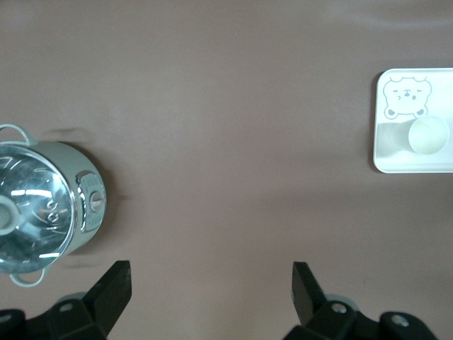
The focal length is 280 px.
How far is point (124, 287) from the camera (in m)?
0.143
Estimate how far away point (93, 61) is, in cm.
59.2
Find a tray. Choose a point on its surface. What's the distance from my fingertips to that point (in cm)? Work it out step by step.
Where the fingertips would meet: at (211, 276), depth: about 16.4 cm
Tray: at (396, 160), depth: about 59.9 cm
Forward = object depth - fingertip depth = 59.9 - 16.4 = 43.5 cm
Right of the fingertips: about 37.9 cm
Down from the fingertips: about -9.0 cm
Straight-line distance = sqrt(forward^2 + right^2 + down^2) = sqrt(43.5^2 + 37.9^2 + (-9.0)^2) = 58.4 cm
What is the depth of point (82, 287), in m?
0.653
